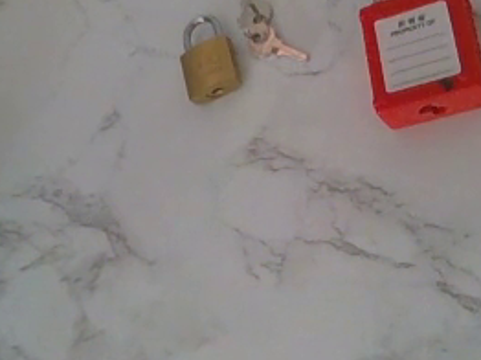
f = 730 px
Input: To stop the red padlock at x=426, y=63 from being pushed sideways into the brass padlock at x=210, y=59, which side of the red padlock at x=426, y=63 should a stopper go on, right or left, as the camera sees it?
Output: left
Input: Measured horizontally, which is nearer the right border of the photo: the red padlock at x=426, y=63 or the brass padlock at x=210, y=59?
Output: the red padlock
